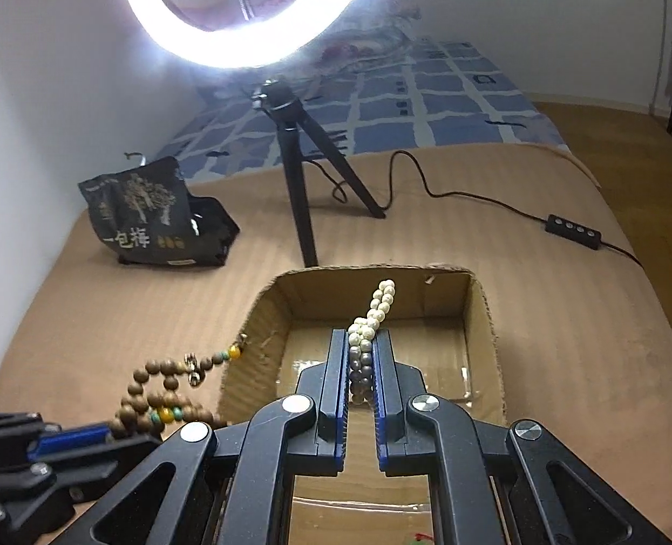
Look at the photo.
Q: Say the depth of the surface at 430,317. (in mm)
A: Looks like 274mm.
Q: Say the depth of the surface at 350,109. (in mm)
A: Looks like 687mm.
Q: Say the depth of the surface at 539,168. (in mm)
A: Looks like 392mm.
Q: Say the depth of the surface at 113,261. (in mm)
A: Looks like 467mm.
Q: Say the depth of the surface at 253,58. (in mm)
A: Looks like 241mm.
